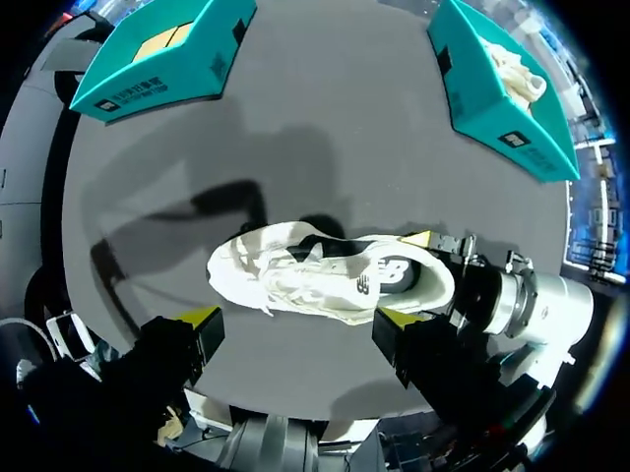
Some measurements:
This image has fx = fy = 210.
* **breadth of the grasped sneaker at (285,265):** 8 centimetres
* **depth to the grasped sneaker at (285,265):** 21 centimetres
